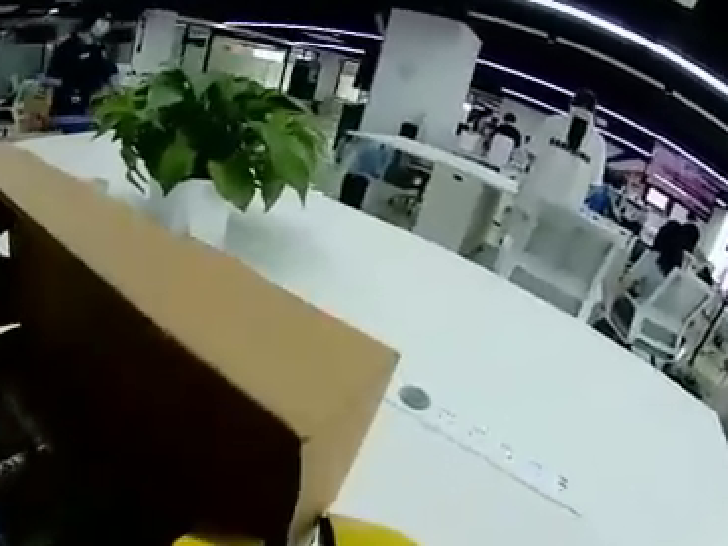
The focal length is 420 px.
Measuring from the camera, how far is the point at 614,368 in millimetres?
737

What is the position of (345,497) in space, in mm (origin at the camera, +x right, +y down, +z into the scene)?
(-11, 192, 322)

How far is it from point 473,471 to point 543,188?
230.9 centimetres

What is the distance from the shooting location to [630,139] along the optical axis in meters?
5.250

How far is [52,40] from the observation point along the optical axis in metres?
4.143

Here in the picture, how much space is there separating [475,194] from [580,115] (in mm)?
1055

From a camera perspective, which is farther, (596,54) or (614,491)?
(596,54)

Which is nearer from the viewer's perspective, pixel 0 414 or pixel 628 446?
pixel 0 414

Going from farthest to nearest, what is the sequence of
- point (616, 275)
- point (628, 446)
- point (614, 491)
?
point (616, 275) → point (628, 446) → point (614, 491)

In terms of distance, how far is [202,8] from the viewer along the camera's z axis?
5.279 meters

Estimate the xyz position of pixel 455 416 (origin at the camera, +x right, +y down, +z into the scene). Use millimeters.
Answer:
(113, 166, 468)

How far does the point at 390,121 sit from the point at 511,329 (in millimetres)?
4827

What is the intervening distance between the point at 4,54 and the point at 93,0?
1.540 metres

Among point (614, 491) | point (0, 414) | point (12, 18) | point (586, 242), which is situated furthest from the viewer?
point (12, 18)

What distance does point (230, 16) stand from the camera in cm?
543.6

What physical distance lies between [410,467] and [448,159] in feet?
10.797

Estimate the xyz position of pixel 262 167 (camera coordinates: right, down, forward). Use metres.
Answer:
(-0.153, -0.166, 0.619)

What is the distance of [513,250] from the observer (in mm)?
2004

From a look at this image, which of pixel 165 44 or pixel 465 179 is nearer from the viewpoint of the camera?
pixel 465 179

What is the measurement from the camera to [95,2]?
14.146ft

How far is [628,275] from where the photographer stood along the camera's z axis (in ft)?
7.821

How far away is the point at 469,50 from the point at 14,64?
623.1 cm

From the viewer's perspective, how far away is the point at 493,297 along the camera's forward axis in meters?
0.850
